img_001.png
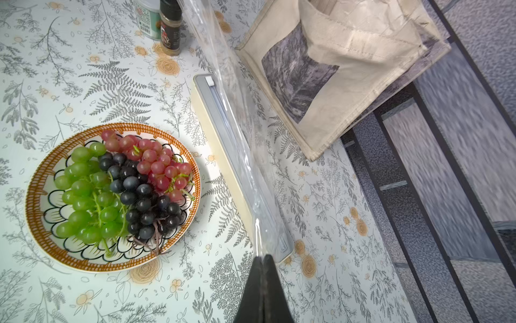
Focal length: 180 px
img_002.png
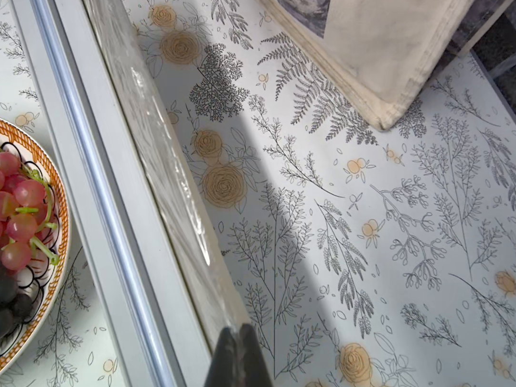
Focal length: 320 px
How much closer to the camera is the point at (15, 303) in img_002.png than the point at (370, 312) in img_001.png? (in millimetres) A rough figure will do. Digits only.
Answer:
203
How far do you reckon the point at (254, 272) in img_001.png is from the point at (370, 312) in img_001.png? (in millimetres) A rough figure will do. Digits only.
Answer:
511
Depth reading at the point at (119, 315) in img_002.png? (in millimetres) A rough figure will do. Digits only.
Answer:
148
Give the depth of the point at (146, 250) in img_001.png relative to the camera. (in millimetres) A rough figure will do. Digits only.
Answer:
257
